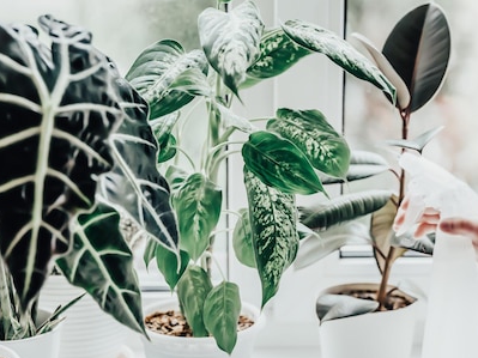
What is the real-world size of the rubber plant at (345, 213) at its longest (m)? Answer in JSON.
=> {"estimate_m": 0.39}
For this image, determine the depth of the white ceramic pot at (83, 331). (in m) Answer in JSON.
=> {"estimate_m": 1.69}
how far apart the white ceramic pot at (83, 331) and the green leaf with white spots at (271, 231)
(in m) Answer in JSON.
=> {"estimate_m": 0.34}
